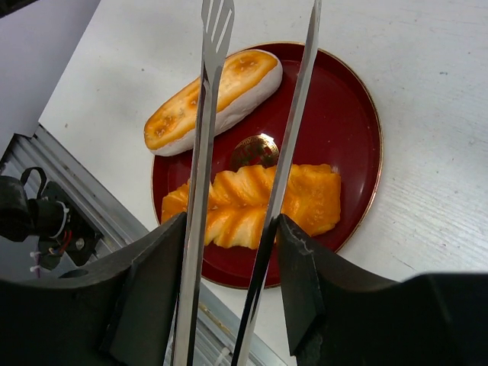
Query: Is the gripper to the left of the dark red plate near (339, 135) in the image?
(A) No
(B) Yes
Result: (B)
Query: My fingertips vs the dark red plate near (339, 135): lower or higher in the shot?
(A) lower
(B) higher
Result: (A)
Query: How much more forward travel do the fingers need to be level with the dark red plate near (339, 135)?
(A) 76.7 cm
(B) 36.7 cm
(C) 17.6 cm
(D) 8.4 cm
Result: (C)
